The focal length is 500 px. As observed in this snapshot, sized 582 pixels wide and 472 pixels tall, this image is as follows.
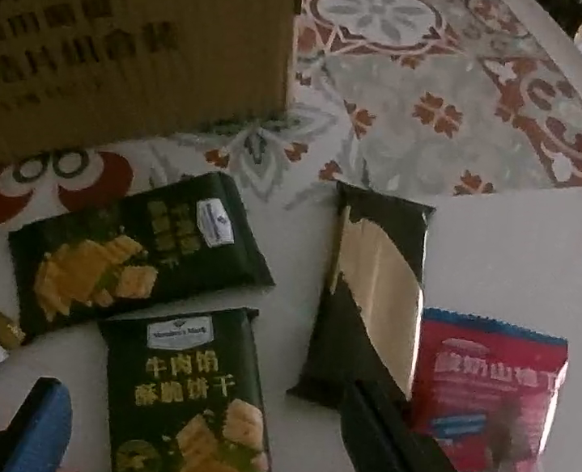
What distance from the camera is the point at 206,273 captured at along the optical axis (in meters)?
0.16

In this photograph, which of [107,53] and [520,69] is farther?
[520,69]

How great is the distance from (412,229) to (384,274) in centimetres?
2.3

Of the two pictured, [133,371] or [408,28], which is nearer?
[133,371]

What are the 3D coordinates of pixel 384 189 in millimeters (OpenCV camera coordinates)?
(38, -19, 200)

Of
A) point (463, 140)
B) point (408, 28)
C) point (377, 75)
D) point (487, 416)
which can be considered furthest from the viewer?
point (408, 28)

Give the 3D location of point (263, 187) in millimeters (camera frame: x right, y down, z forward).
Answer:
(-11, -19, 196)

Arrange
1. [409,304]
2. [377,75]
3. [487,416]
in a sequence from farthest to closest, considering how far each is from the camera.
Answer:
1. [377,75]
2. [409,304]
3. [487,416]

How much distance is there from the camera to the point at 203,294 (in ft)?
0.55

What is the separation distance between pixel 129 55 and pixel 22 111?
5.1 cm

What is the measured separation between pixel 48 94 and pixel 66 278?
0.07m

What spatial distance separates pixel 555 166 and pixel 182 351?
190mm

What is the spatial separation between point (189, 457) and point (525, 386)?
10.5 cm

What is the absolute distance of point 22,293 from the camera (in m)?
0.16

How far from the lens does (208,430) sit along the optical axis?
0.432 feet

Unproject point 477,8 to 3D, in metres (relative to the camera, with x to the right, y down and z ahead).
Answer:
(0.131, -0.152, 0.297)

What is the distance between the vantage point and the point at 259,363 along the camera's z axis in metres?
0.16

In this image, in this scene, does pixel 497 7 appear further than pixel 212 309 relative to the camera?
Yes

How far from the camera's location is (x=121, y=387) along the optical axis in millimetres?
137

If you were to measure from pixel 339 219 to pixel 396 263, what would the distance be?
0.090 ft

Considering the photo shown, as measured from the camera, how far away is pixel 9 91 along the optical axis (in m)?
0.16

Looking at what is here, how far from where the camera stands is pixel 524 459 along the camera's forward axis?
126 mm

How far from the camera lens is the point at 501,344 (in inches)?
5.98
